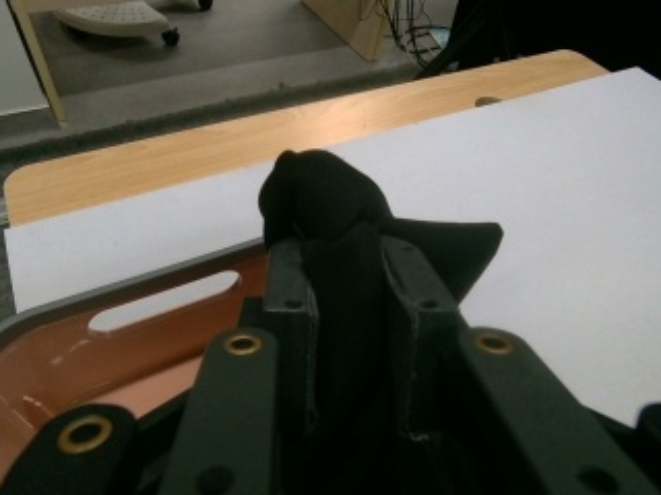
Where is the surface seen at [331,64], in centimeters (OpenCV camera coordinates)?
(0.1, -70.5, 173.1)

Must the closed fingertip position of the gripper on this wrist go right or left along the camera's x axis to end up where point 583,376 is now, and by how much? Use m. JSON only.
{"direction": "right", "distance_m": 0.179}

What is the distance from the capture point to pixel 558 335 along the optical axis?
0.35 m

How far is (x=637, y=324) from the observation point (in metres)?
0.37

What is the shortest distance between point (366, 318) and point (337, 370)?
0.01 meters

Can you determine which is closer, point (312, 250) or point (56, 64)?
point (312, 250)

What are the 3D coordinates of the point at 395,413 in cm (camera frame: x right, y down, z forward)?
(1.2, 3.1, 8.5)

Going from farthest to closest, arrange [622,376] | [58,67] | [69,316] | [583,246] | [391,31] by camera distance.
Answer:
[391,31] → [58,67] → [583,246] → [622,376] → [69,316]

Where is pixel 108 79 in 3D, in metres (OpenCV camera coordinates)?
(-0.758, -0.574, 1.468)

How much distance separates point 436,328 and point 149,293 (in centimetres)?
18.5

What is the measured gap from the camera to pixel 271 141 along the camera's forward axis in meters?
0.47

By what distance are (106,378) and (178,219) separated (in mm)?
147

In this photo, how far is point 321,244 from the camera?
9.9 centimetres

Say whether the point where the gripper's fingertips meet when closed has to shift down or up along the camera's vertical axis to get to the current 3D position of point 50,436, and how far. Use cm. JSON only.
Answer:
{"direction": "down", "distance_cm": 1.7}

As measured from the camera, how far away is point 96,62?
151.7 cm

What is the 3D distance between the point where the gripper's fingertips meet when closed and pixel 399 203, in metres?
0.31

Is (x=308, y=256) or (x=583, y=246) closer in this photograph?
(x=308, y=256)

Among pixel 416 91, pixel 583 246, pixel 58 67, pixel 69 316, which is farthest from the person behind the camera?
pixel 58 67

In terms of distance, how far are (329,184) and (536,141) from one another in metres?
0.47

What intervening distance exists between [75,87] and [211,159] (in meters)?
1.29

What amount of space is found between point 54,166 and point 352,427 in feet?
1.41

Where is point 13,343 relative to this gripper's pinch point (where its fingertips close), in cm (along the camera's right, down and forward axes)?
(-14.9, 3.7, 8.3)

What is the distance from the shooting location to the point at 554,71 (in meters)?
0.67

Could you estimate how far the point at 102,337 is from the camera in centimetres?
23.3

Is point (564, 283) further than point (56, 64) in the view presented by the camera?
No

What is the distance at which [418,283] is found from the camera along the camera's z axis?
8.7cm

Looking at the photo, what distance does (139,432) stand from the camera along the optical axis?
0.06 meters
